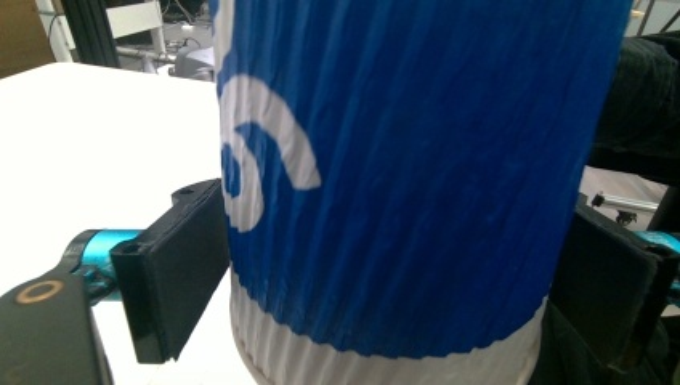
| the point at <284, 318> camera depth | 6.2 centimetres |
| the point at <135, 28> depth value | 203.7 centimetres |
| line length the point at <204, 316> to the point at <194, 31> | 326.1 centimetres |
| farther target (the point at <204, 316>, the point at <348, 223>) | the point at <204, 316> |
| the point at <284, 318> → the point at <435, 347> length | 2.9 centimetres |
